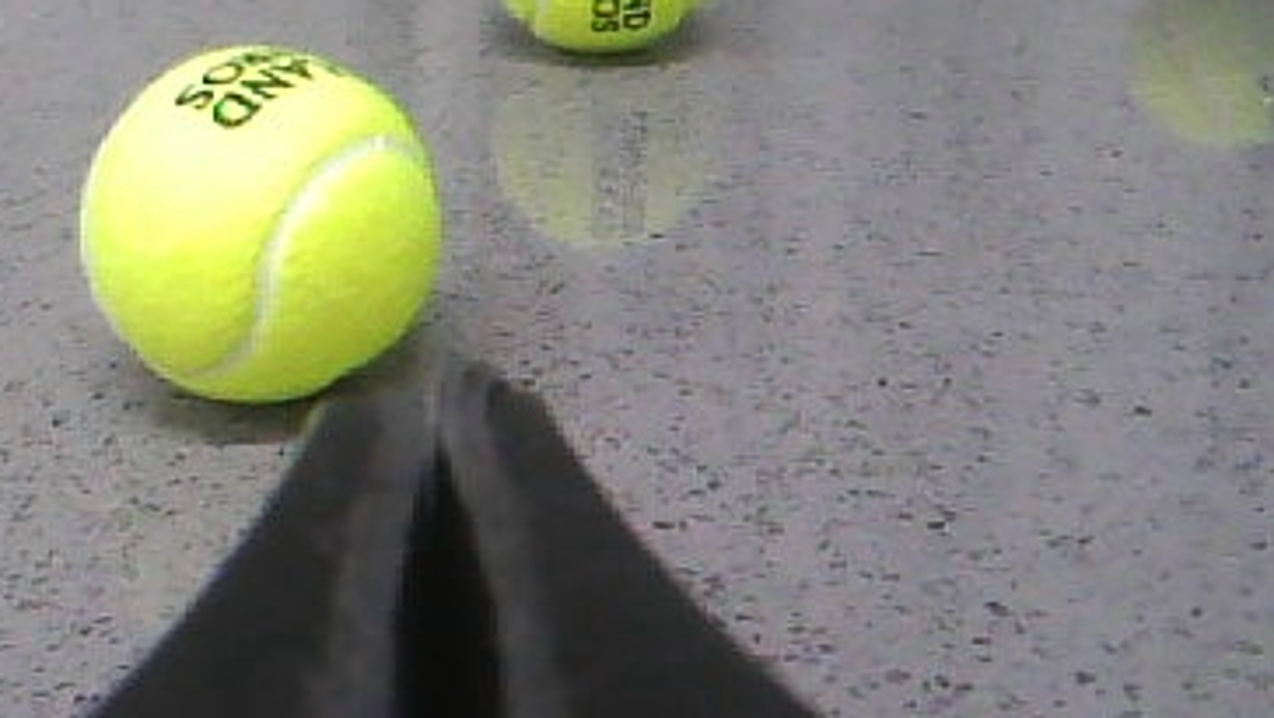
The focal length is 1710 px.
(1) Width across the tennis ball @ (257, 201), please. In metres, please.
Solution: 0.07 metres
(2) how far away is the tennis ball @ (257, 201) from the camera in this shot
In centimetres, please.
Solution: 30 centimetres
